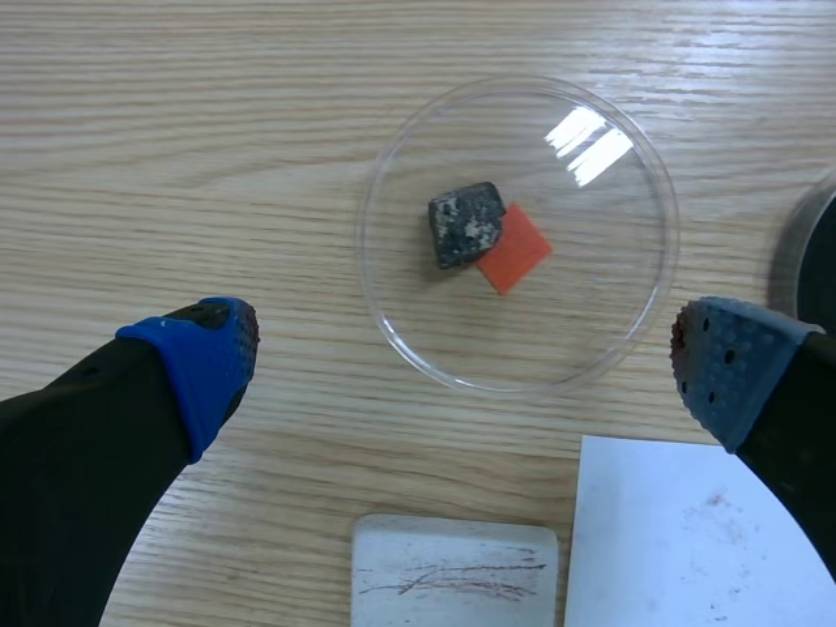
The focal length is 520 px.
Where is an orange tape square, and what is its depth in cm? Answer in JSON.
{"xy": [512, 248], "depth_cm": 15.6}
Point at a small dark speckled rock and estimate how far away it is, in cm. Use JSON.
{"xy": [465, 222], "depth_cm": 13.5}
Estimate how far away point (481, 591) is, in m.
0.153
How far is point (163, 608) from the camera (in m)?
0.179
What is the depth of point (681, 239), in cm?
15.2
